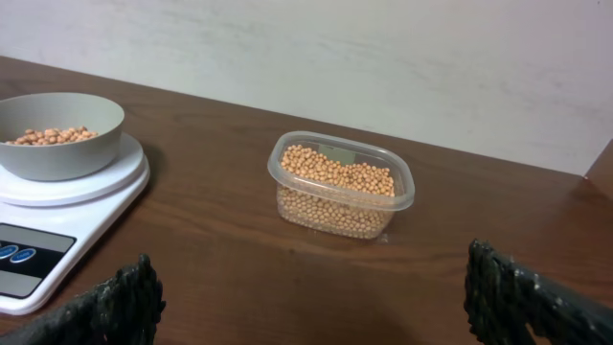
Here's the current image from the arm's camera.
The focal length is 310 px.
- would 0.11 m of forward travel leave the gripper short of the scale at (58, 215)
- yes
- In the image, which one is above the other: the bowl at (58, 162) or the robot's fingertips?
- the bowl at (58, 162)
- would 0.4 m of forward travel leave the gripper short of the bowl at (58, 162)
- no
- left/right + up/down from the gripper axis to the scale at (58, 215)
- left 0.223 m, down 0.081 m
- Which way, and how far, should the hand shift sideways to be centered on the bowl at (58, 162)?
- left 0.219 m
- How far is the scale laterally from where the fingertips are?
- left 0.223 m
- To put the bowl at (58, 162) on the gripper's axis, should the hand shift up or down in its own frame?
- down
